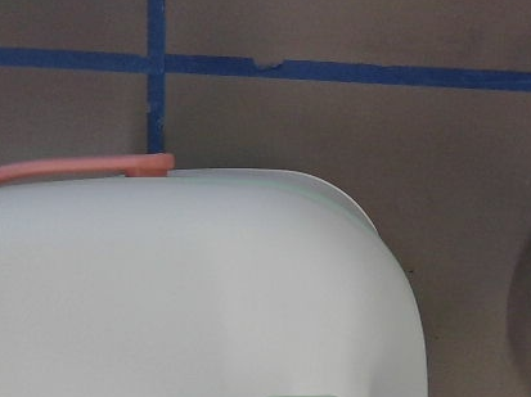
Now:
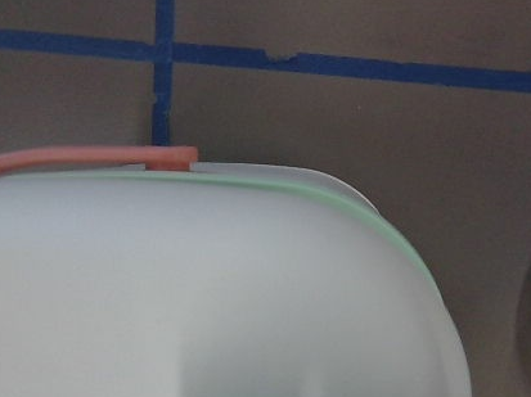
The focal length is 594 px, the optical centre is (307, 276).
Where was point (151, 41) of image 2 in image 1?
[143, 54]
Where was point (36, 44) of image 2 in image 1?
[34, 60]
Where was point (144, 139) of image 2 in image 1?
[140, 147]
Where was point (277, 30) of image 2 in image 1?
[264, 38]
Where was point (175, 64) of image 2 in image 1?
[167, 75]
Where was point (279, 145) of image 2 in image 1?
[270, 150]
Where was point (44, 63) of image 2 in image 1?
[42, 78]
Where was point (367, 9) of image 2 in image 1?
[350, 15]
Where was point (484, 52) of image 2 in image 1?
[465, 52]
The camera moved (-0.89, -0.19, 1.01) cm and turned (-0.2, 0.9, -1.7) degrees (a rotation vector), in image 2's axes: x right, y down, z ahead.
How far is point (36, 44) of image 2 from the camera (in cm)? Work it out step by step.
In image 1: (34, 60)
Lens distortion: small
Without the rotation = (34, 60) rotated by (0.2, -0.9, 1.7) degrees = (29, 48)
Parallax in x = 29 - 36 = -7 px, too small to triangulate
Depth by eye ≈ 32.0 cm
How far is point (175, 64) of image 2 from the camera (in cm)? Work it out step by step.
In image 1: (167, 75)
Lens distortion: small
Without the rotation = (167, 75) rotated by (0.2, -0.9, 1.7) degrees = (163, 68)
Parallax in x = 163 - 175 = -12 px
Pixels from centre = 163 - 307 = -144 px
Depth = (focal length × move right - pixels from centre × move ahead) / parallax = (594 × (-0.89) - (-144) × 1.01) / (-12) = (-528.66 - (-145.44)) / (-12) = -383.22 / (-12) = 31.9 cm
